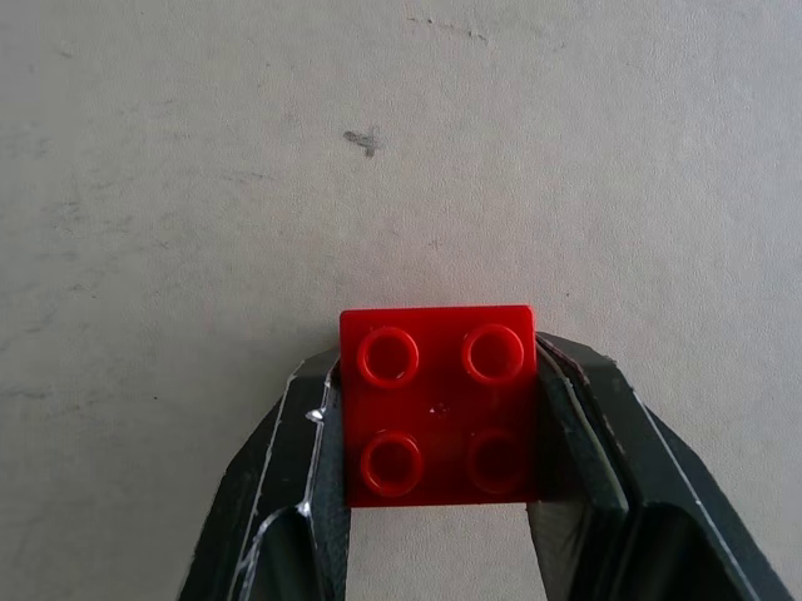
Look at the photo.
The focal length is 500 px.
| width of the red brick | 30 mm |
